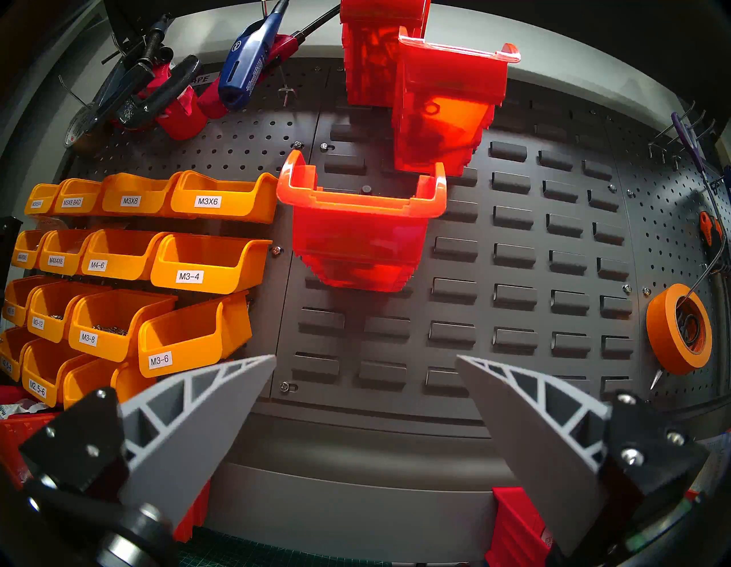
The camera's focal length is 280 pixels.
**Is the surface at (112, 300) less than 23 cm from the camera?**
no

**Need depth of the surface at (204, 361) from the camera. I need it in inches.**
8.7 in

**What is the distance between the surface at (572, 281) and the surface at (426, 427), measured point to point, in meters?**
0.249 m

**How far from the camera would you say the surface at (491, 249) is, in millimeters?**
327 mm

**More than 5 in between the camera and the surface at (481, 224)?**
yes

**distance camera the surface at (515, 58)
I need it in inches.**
7.5 in

